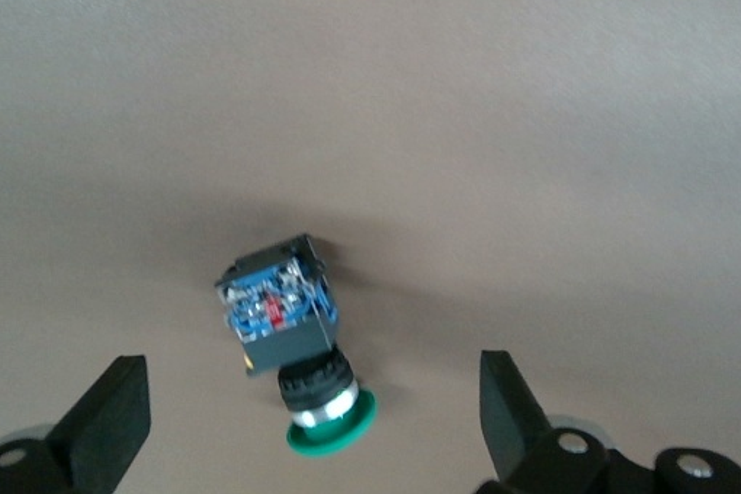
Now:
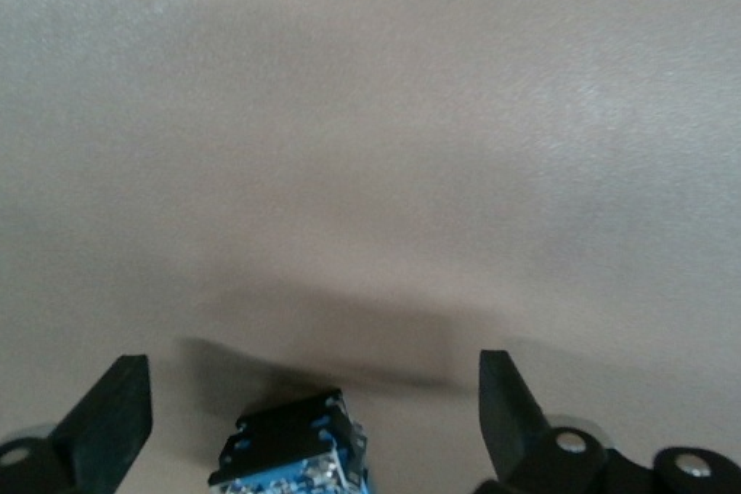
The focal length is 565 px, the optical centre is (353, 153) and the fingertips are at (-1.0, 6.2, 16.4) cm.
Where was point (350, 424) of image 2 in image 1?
[313, 255]
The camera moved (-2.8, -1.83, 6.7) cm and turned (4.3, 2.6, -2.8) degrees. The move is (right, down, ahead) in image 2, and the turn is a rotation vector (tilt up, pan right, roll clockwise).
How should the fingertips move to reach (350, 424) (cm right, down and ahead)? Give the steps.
Same point in image 1: (313, 255)
Lens distortion: small
Corrected for the turn = (313, 255) rotated by (-4.3, -2.6, 2.8) degrees = (280, 297)
Disparity in y = 297 − 424 = -127 px
Pixels from centre = 297 − 153 = 144 px
Depth = (focal length × move down − pixels from centre × move ahead) / disparity = (565 × (-1.83) − 144 × 6.7) / (-127) = (-1033.95 − 964.8) / (-127) = -1998.75 / (-127) = 15.7 cm
Right of the camera = (x − centre x) × depth / focal length = (350 − 353) × 15.7 / 565 = -0.1 cm
Down from the camera = (y − centre y) × depth / focal length = (424 − 153) × 15.7 / 565 = 7.5 cm
Offset = (right, down, depth) − fingertips = (-0.1, 7.5, 15.7) − (-1.0, 6.2, 16.4) = (0.9, 1.3, -0.7) cm
Is that point where the fingertips would close? maybe
